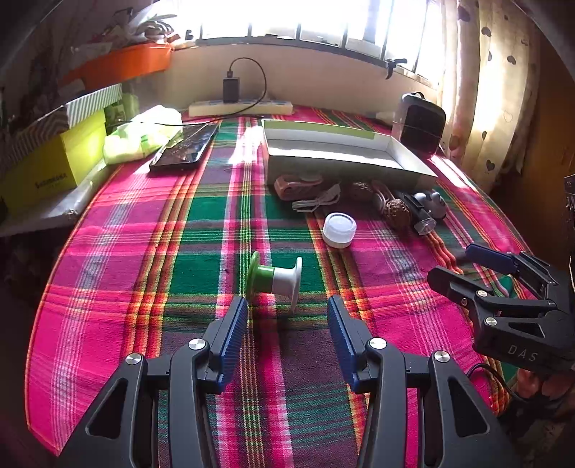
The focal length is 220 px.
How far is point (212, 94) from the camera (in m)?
0.50
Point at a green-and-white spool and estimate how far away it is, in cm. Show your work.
Location: (275, 279)
Edges: (246, 279), (299, 286)
Size in pixels = sqrt((299 - 246)^2 + (286 - 279)^2) = 53 px
Real size ≈ 3.1 cm
Depth = focal length * real size / size in pixels = 220 * 3.1 / 53 = 12.9 cm
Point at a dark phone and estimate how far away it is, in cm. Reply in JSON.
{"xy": [185, 148], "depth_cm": 27.5}
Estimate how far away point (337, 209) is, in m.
0.22
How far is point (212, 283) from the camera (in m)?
0.15
